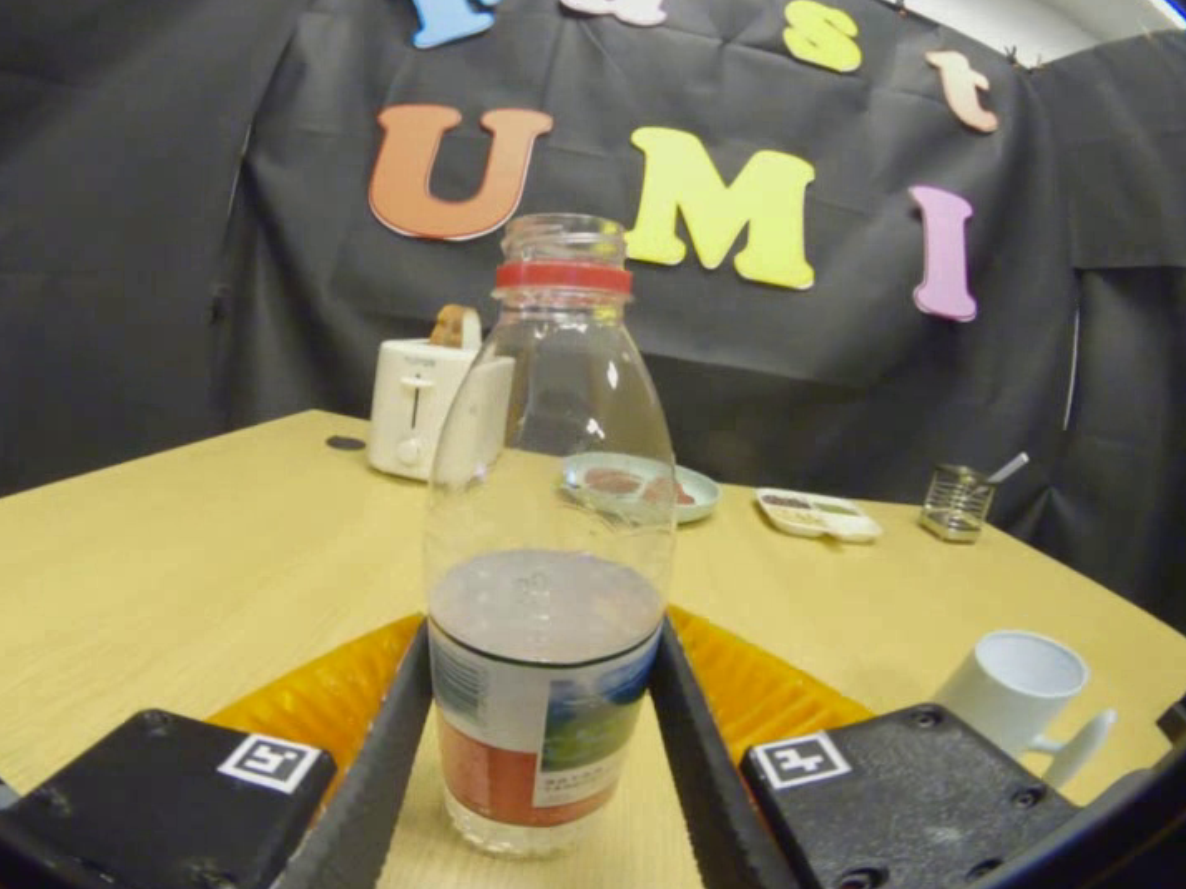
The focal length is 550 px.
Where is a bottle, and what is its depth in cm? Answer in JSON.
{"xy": [557, 471], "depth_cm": 10.0}
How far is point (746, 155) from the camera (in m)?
0.85
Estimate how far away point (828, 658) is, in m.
0.29
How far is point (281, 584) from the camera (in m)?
0.30
